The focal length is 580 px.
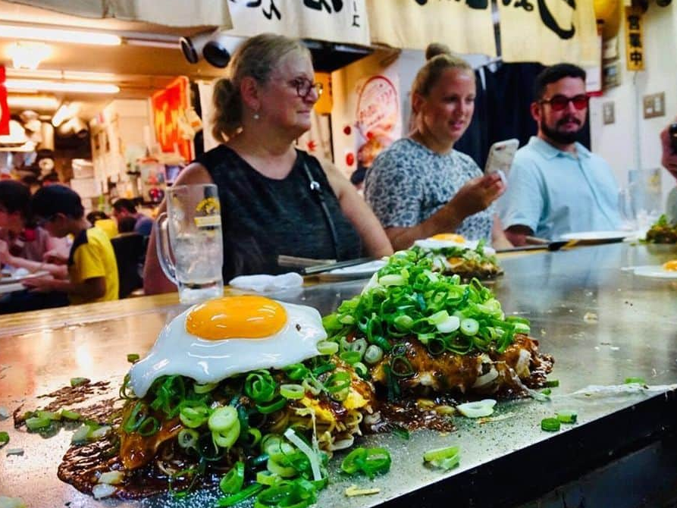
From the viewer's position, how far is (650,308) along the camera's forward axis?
1595 mm

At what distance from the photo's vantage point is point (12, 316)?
84.2 inches

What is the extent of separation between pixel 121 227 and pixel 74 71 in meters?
2.23

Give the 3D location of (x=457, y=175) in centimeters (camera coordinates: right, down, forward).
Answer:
(77, -51, 372)

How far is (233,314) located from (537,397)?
1.73 ft

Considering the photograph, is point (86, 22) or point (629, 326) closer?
point (629, 326)

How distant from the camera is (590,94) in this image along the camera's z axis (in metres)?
6.06

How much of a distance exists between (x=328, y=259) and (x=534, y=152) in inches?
94.4

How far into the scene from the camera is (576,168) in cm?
448

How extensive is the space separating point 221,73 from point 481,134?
3411 millimetres

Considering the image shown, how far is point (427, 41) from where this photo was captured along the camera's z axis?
13.7 feet

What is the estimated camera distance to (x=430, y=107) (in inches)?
141

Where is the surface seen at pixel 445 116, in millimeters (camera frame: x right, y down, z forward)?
(655, -843, 3531)

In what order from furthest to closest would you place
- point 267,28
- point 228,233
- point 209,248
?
1. point 267,28
2. point 228,233
3. point 209,248

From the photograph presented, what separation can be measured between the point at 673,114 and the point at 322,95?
381cm

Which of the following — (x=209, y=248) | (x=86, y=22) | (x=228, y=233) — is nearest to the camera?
(x=209, y=248)

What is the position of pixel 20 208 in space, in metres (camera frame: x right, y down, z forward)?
(-3.05, -0.44, 5.50)

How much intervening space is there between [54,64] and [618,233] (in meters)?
6.97

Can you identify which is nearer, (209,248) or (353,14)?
(209,248)

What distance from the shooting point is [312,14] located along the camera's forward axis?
381cm

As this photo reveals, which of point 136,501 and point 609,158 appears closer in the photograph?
point 136,501

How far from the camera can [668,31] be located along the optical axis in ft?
17.9

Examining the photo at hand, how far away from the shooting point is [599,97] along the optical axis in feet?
19.8
